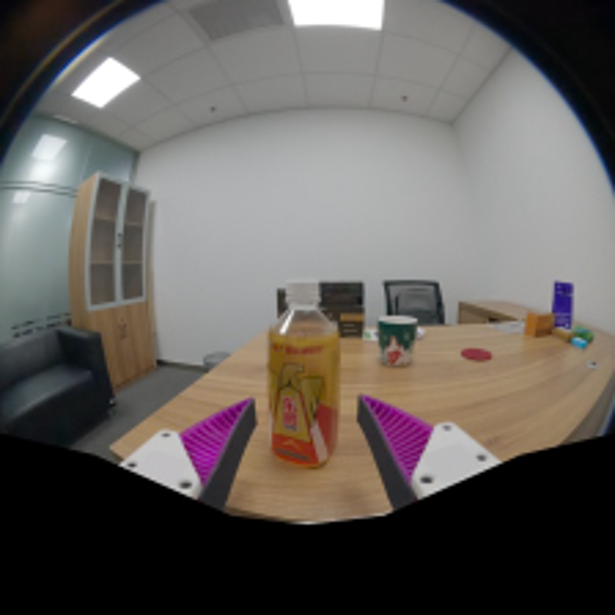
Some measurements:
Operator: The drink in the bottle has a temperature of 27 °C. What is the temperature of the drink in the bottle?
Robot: The drink in the bottle is at 27 °C.
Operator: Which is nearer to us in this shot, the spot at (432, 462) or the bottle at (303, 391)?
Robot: The spot at (432, 462), by the look of it.
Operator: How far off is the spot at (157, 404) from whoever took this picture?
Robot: Roughly 52.8 inches.
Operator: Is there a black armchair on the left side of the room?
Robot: Yes, there is.
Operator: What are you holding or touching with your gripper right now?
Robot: Nothing that I can clearly see; the jaws are open.
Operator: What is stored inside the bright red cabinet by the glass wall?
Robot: The cabinet by the glass wall isn't bright red; it is light wood with glass-paned upper doors.
